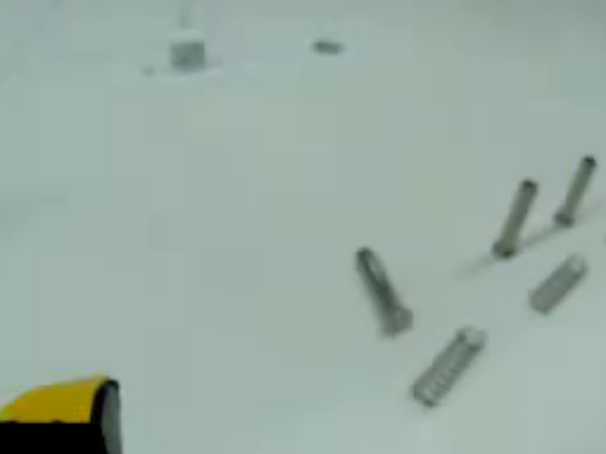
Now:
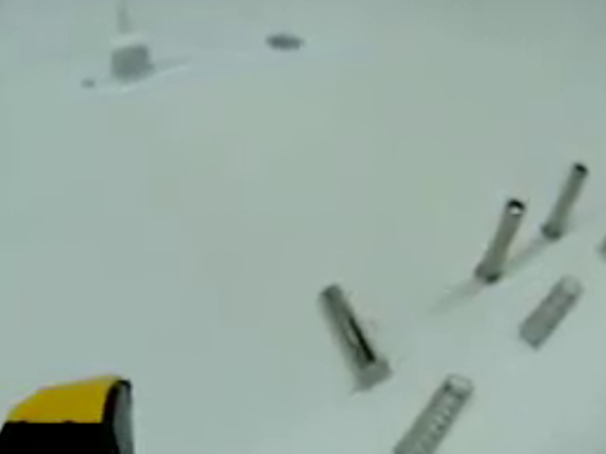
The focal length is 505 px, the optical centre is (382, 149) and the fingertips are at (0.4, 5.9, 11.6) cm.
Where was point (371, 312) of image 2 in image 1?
[398, 272]
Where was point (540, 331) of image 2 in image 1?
[549, 300]
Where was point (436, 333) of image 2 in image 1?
[454, 294]
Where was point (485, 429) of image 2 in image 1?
[495, 377]
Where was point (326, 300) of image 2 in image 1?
[358, 258]
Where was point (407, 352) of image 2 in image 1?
[428, 308]
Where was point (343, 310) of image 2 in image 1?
[373, 268]
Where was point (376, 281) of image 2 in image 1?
[403, 248]
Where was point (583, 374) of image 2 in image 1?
[589, 345]
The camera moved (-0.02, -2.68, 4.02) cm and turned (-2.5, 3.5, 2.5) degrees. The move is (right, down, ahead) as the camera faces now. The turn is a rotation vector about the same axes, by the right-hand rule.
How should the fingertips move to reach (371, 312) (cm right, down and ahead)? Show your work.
Same point in image 1: (398, 272)
Lens distortion: small
Corrected for the turn = (398, 272) rotated by (2.5, -3.5, -2.5) degrees = (372, 249)
Disparity in y = 249 - 312 = -63 px
Pixels from centre = 249 - 149 = 100 px
Depth = (focal length * move down - pixels from centre * move ahead) / disparity = (505 * (-2.68) - 100 * 4.02) / (-63) = (-1353.4 - 402) / (-63) = -1755.4 / (-63) = 27.9 cm
Right of the camera ~ -0.7 cm
Down from the camera ~ 9.3 cm
Offset = (right, down, depth) - fingertips = (-0.7, 9.3, 27.9) - (0.4, 5.9, 11.6) = (-1.1, 3.4, 16.3) cm
Would closing now pinch that exact spot? no
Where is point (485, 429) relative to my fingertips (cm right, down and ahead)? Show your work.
Same point in image 1: (495, 377)
Lens distortion: too large to triangulate
Depth ~ 21.7 cm
Right of the camera ~ 5.0 cm
Down from the camera ~ 13.7 cm
Offset = (right, down, depth) - fingertips = (5.0, 13.7, 21.7) - (0.4, 5.9, 11.6) = (4.6, 7.8, 10.1) cm
Would closing now pinch that exact spot? no
